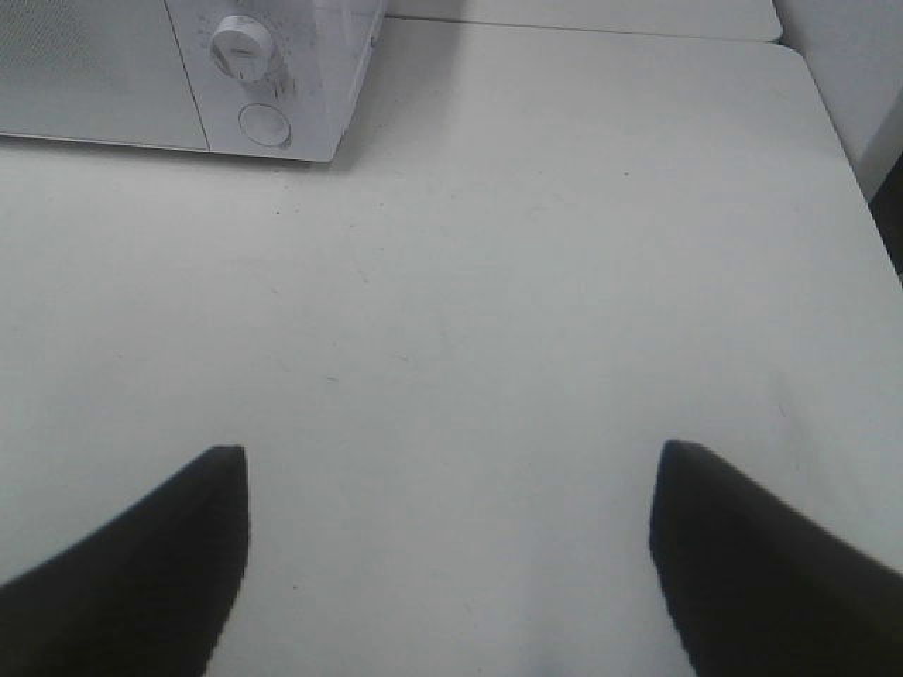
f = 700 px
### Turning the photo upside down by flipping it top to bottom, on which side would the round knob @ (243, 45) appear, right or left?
left

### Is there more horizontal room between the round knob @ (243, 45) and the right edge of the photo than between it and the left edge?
yes

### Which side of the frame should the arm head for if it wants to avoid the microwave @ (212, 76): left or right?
right

